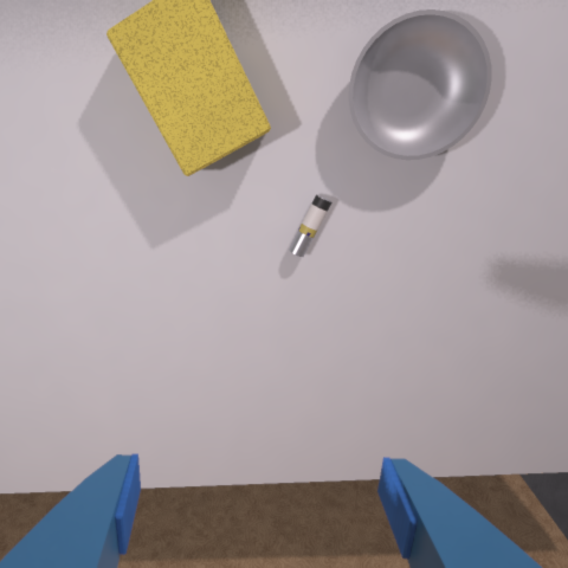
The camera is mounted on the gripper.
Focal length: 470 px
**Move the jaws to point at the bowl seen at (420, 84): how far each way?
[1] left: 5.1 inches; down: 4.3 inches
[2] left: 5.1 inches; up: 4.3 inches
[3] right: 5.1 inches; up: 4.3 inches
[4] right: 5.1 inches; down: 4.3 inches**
3

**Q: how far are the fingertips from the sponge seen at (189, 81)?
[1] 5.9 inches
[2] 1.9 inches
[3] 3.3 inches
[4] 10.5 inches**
4

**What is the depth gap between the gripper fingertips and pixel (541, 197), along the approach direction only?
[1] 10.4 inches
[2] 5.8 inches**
1

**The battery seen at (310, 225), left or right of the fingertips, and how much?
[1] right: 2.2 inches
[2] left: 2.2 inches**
1

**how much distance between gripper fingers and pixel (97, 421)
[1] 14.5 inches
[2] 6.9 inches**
1

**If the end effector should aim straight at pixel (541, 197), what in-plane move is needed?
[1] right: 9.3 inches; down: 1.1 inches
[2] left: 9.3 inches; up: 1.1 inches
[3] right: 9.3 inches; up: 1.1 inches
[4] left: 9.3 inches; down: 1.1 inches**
3

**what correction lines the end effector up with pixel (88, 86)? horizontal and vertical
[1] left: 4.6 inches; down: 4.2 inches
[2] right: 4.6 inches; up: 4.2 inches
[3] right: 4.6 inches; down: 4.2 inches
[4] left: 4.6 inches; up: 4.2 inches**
4

